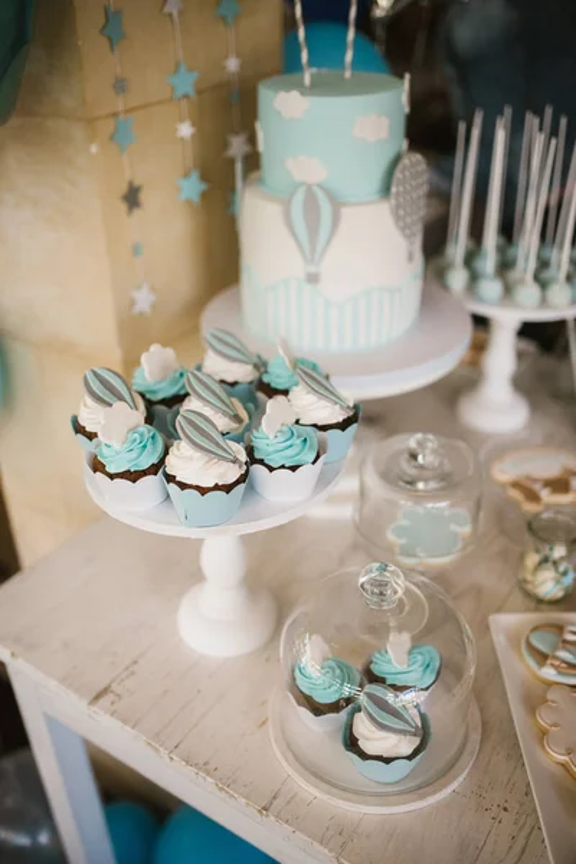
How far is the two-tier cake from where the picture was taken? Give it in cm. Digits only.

107.8

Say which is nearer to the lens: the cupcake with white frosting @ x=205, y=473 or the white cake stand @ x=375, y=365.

cupcake with white frosting

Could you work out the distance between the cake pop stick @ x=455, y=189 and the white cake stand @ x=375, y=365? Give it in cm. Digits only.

34.7

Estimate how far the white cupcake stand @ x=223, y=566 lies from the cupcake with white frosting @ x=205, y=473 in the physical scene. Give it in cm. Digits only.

13.8

